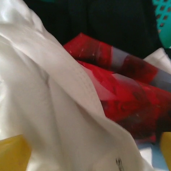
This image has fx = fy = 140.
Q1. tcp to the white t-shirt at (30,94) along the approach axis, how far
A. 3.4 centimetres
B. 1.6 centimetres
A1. B

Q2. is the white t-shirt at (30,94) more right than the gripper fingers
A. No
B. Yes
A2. A

